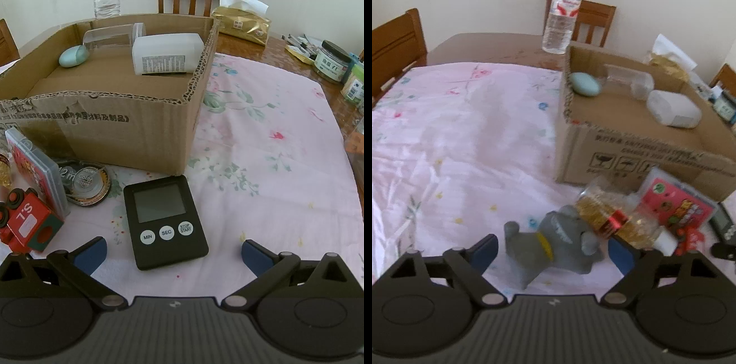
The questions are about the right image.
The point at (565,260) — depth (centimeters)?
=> 13.1 cm
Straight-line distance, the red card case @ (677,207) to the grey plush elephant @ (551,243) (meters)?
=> 0.134 m
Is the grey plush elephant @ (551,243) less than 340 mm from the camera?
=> yes
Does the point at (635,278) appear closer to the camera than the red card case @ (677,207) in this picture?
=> yes
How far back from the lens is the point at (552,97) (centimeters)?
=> 30.3 cm
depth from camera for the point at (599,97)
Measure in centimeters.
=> 30.6 cm
